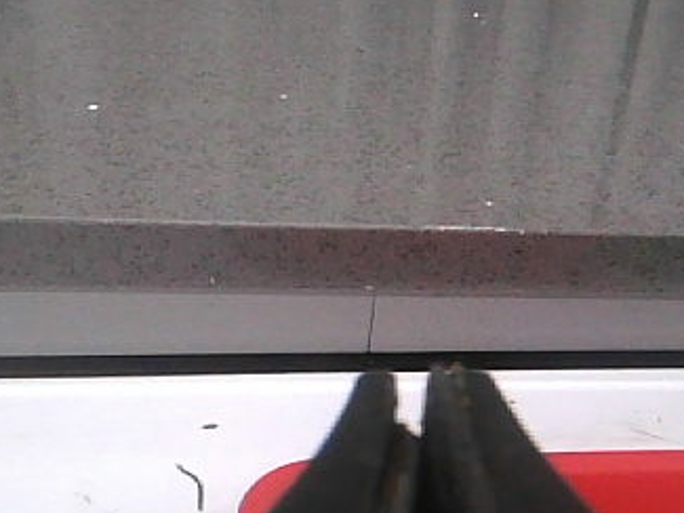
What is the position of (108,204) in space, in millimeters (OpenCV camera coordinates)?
(-121, -27, 549)

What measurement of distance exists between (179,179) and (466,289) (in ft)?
0.561

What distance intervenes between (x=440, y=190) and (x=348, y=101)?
0.146 meters

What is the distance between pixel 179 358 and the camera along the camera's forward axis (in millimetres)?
609

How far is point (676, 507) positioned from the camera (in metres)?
0.493

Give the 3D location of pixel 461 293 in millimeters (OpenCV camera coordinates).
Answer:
(68, 21, 584)

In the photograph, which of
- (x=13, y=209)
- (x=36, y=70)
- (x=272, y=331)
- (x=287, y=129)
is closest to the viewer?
(x=13, y=209)

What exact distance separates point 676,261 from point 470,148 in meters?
0.153

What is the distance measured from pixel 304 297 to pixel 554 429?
0.156 meters

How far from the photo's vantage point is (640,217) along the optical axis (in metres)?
0.588

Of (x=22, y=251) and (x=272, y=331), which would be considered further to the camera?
(x=272, y=331)

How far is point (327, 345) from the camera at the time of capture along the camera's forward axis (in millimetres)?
598

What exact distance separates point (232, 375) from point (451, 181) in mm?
169

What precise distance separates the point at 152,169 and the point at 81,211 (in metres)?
0.062

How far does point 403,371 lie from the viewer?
0.607 metres

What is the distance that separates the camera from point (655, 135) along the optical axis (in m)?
0.712

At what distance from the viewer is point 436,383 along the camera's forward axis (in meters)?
0.116

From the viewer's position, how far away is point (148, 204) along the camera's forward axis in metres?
0.553

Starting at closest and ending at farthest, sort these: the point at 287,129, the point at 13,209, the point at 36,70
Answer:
the point at 13,209
the point at 287,129
the point at 36,70

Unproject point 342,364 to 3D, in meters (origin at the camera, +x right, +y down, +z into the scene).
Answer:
(0.000, 0.063, 0.602)

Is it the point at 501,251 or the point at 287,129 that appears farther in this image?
the point at 287,129

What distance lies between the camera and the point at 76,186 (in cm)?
56.3

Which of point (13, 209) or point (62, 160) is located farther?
point (62, 160)
